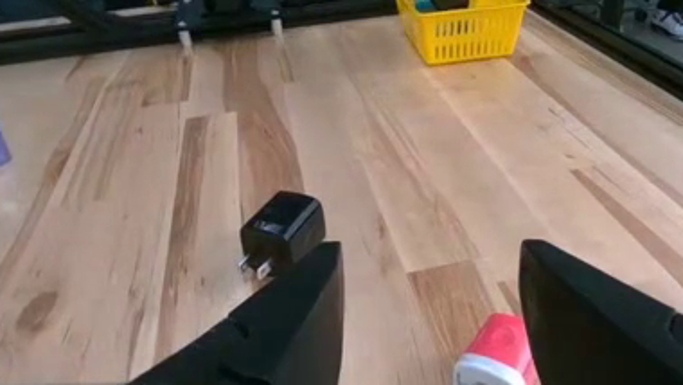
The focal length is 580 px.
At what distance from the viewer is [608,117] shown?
457 millimetres

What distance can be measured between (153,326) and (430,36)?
0.39 meters

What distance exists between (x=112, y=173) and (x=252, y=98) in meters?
0.16

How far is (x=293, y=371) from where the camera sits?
69 mm

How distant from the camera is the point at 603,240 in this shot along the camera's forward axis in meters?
0.33

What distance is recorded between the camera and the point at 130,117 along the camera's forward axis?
1.814 feet

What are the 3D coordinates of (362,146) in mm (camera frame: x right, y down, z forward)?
(17, -37, 459)

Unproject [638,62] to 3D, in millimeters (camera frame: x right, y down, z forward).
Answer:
(289, -127, 538)

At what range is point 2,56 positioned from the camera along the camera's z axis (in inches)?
28.18

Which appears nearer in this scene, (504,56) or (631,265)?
(631,265)

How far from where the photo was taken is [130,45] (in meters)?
0.73

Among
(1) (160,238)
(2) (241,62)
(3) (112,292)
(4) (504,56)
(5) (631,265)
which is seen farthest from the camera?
(2) (241,62)

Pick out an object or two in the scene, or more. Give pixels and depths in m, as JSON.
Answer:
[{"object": "black adapter", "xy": [279, 229], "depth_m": 0.317}, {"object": "red-and-white plug", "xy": [493, 375], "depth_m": 0.221}]

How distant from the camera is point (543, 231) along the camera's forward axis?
0.34 metres

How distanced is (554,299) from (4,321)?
0.33 meters

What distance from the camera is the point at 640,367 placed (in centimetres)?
6.5

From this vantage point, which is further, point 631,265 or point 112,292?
point 112,292

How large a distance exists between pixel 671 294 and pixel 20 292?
358 mm
